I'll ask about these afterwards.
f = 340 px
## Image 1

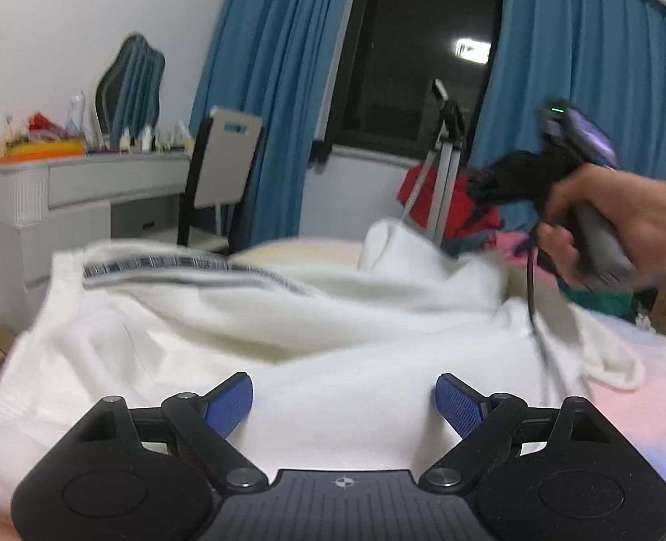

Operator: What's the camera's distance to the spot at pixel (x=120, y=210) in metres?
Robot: 1.34 meters.
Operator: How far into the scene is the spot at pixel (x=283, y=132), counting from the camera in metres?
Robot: 1.66 meters.
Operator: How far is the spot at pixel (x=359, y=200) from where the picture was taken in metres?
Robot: 1.74 meters.
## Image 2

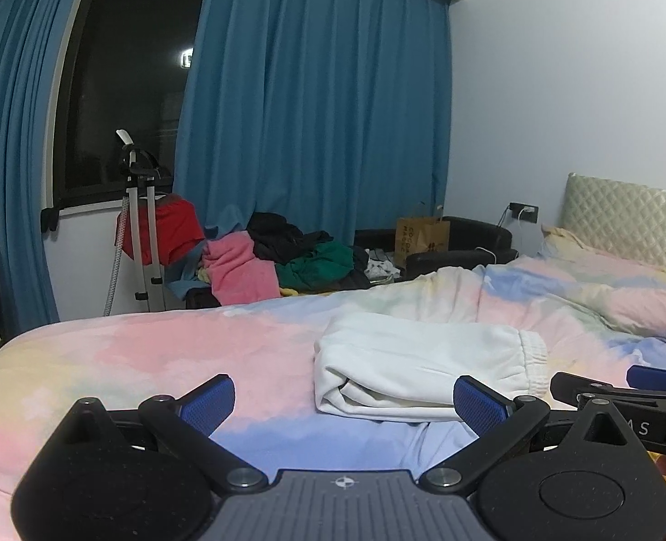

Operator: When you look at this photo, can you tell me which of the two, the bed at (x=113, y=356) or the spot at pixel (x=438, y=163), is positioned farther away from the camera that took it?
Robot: The spot at pixel (x=438, y=163).
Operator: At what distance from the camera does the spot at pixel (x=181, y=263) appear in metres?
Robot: 1.50 meters.
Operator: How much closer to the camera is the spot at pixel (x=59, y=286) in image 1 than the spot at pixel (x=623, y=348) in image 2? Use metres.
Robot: 0.32 meters.
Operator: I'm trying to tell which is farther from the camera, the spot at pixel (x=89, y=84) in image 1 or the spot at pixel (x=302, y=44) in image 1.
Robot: The spot at pixel (x=302, y=44) in image 1.
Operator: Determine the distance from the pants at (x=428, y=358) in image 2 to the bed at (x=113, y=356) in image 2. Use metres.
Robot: 0.58 meters.
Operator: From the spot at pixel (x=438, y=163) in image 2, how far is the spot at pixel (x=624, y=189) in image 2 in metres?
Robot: 1.22 meters.
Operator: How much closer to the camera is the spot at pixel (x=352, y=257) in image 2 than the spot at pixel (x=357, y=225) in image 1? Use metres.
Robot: 0.31 meters.
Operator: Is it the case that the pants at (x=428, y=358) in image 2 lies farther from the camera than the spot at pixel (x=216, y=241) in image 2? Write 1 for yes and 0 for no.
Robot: 0
